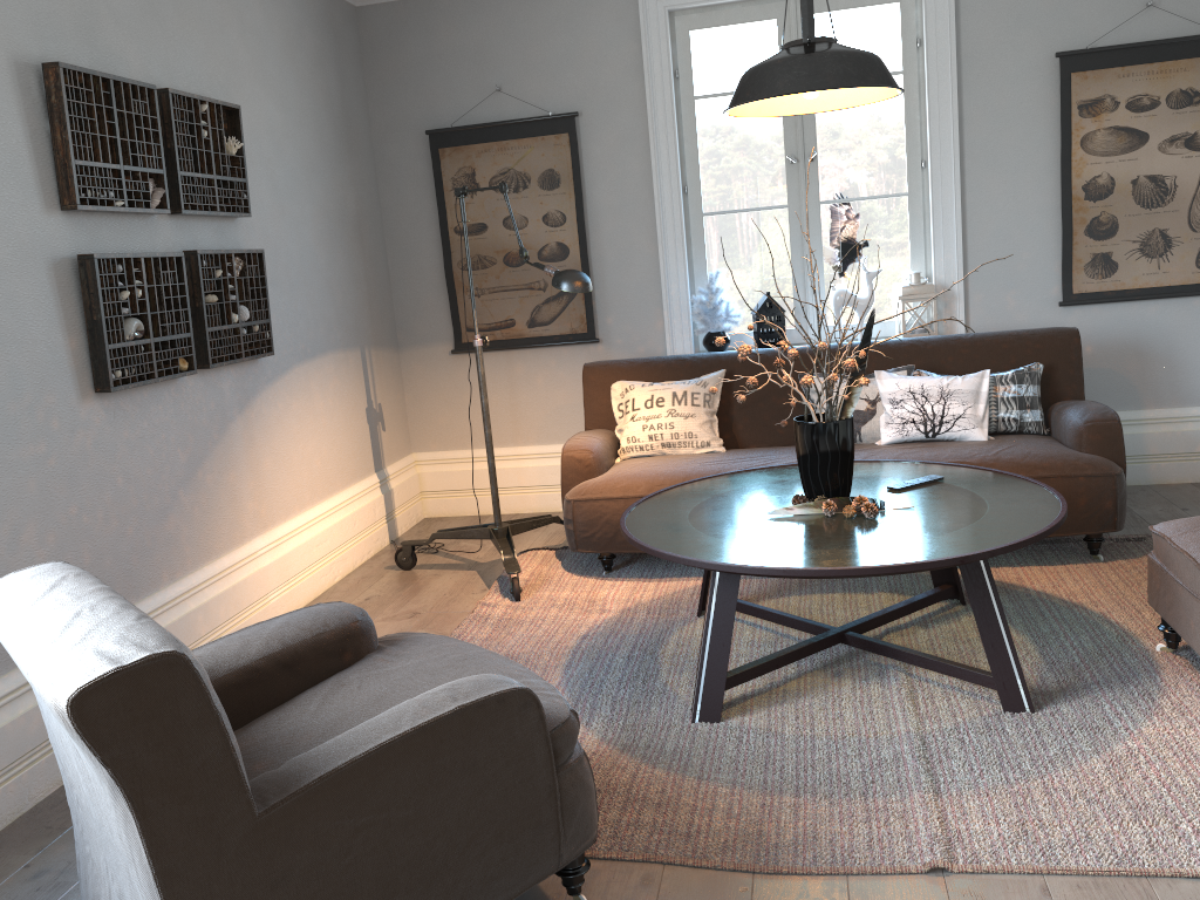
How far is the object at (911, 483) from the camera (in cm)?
331.9
